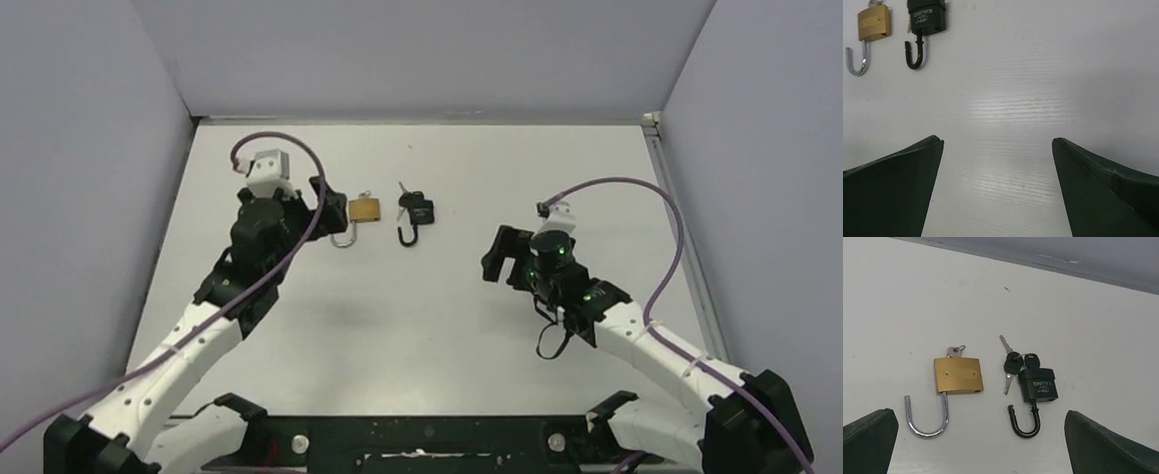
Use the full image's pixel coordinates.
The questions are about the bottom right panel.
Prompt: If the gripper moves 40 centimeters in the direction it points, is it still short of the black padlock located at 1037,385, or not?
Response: No.

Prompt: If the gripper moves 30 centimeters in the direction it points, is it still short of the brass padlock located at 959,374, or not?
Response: No.

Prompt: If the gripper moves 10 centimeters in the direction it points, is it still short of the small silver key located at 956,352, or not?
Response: Yes.

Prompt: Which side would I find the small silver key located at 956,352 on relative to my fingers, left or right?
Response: Left.

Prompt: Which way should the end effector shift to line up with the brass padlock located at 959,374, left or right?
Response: Left.

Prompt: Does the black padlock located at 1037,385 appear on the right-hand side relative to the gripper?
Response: Yes.

